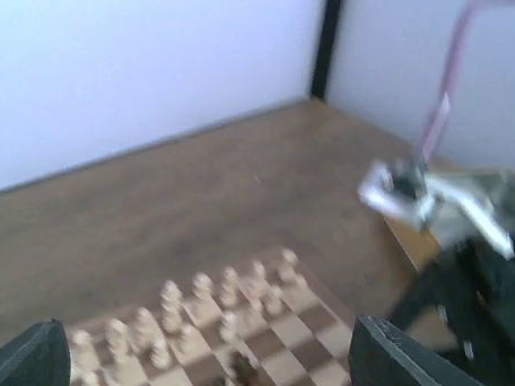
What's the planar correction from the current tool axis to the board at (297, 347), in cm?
Right by 8.0 centimetres / down by 23.0 centimetres

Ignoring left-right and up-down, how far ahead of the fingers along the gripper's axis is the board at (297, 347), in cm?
Approximately 22.8 centimetres

